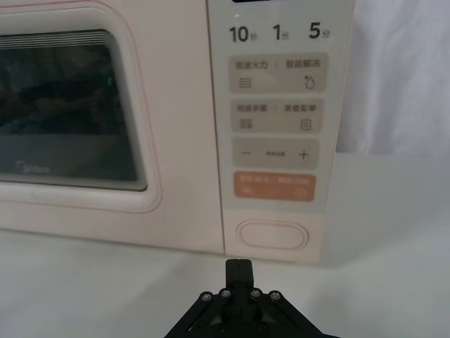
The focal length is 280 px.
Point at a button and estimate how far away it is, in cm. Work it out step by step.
Pixel: (271, 234)
Endpoints: (237, 232), (308, 237)
Apparent span = √((308 − 237)² + (237 − 232)²) = 71 px
Real span ≈ 5.7 cm
Distance = focal length × real span ÷ apparent span = 280 × 5.7 ÷ 71 = 22.5 cm
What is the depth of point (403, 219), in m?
0.296
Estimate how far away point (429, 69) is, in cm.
43.6
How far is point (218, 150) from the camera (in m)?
0.198
